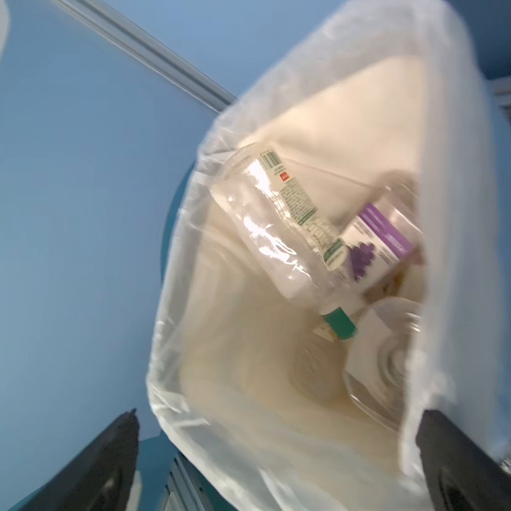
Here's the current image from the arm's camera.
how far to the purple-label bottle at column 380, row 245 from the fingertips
about 0.213 metres
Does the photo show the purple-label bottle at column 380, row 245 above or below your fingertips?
above
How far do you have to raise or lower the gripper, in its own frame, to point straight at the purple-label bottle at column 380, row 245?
down: 0.023 metres
